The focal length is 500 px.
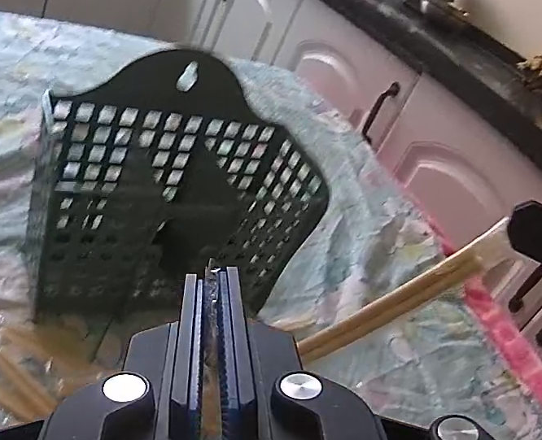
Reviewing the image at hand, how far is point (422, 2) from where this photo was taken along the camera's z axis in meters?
1.062

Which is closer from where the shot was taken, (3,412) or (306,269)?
(3,412)

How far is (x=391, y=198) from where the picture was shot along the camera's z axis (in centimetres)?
61.5

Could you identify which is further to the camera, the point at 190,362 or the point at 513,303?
the point at 513,303

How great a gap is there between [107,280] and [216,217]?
0.077m

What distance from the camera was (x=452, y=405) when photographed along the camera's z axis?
382 millimetres

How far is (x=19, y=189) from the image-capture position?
1.179 ft

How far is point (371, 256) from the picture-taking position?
0.493 m

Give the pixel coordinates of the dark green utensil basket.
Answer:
[170, 190]

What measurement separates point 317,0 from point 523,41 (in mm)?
593

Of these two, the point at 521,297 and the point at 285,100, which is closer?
the point at 521,297

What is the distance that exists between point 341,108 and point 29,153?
64.8 centimetres

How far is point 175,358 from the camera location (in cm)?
9.2

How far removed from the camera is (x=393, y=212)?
58.8 cm

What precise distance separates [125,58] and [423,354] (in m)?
0.505

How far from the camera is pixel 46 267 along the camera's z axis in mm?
263

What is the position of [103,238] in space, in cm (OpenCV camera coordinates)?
(-9.2, 1.1, 26.6)

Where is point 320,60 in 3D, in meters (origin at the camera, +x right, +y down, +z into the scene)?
(0.103, -0.316, 0.969)

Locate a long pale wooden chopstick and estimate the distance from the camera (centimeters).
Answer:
[399,300], 18.1 centimeters
